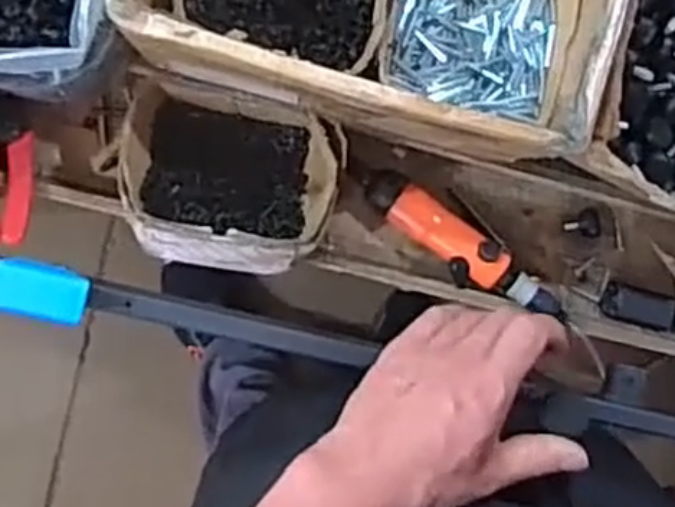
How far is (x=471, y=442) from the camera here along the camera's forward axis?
54.0 cm

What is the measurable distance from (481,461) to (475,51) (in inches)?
14.81

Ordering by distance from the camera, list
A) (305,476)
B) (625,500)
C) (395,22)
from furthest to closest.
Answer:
(395,22) > (625,500) > (305,476)

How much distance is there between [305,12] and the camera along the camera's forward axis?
769 mm

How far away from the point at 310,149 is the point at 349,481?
372mm

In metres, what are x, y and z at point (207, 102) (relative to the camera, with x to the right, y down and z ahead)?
(-0.107, -0.126, 0.802)

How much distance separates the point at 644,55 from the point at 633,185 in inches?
5.09

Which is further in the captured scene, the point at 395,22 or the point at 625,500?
the point at 395,22

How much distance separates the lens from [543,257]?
88.4cm

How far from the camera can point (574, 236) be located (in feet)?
2.896

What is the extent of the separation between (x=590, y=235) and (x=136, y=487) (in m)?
0.918

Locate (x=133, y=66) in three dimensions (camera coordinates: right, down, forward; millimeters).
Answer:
(-174, -161, 832)

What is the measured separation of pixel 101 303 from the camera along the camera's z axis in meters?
0.603

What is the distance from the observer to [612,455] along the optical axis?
29.37 inches

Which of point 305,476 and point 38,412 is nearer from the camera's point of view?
point 305,476

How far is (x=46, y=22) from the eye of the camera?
702 mm

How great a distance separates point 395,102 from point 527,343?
19.9 centimetres

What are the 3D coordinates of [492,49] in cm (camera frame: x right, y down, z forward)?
(13.2, -17.2, 78.7)

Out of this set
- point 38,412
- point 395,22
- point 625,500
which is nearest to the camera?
point 625,500

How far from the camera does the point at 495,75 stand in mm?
782

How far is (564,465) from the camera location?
0.571m

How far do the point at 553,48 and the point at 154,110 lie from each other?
0.340 m
